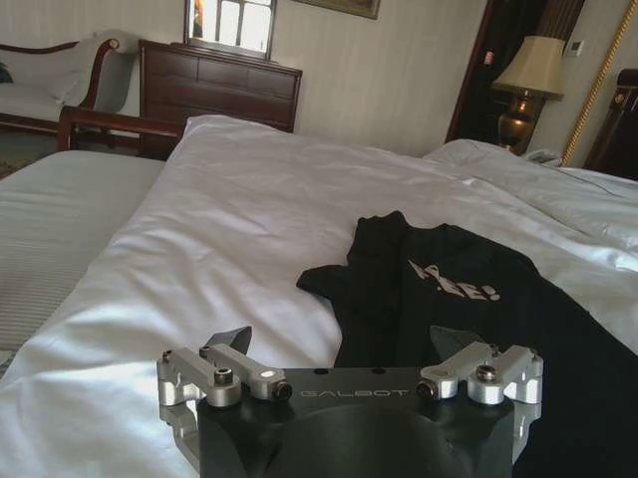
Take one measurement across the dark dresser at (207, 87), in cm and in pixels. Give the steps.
Real size ≈ 114.8 cm
Opposite edges: (140, 78), (297, 100)
Size in pixels = √((297 − 140)² + (100 − 78)²) = 159 px
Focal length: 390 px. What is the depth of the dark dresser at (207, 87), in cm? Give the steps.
Depth = focal length × real size / size in pixels = 390 × 114.8 / 159 = 281.6 cm
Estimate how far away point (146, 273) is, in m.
0.463
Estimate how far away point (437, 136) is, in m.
3.878
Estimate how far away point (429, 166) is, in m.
1.572
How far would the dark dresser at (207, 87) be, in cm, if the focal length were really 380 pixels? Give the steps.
Depth = focal length × real size / size in pixels = 380 × 114.8 / 159 = 274.4 cm
